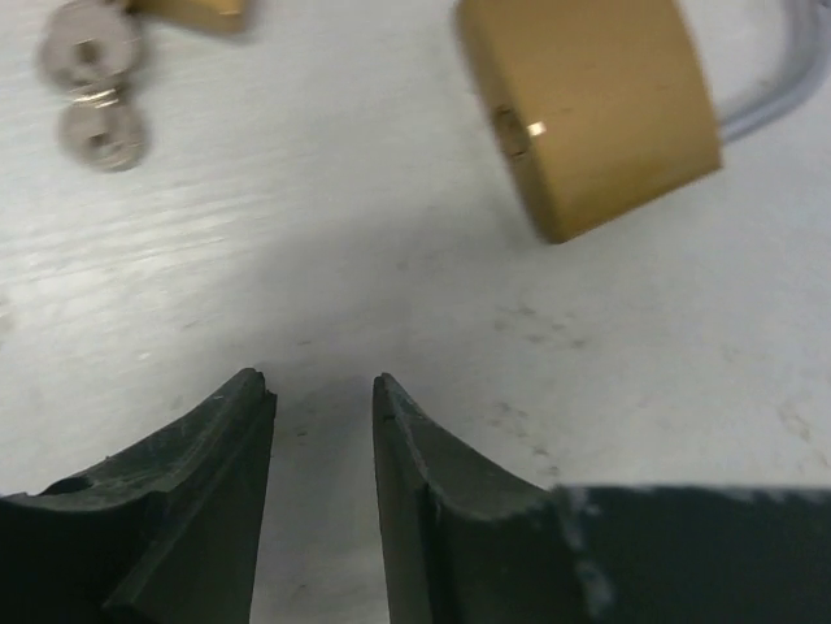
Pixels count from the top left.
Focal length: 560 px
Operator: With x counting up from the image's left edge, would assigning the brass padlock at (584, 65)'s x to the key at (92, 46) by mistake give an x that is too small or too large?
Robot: too large
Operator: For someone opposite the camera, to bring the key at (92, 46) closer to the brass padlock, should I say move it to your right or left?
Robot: left
